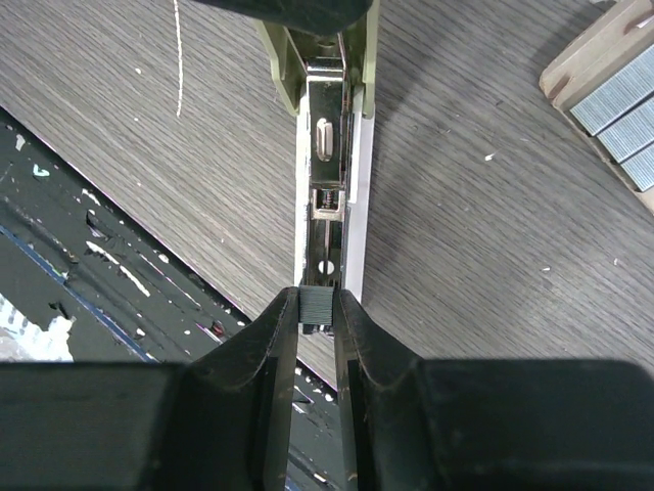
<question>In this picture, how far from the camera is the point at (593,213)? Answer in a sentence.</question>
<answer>The point at (593,213) sits about 14.8 centimeters away.</answer>
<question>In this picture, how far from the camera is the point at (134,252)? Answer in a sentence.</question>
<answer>The point at (134,252) sits about 22.1 centimeters away.</answer>
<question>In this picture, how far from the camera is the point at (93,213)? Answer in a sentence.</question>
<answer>The point at (93,213) sits about 22.5 centimeters away.</answer>
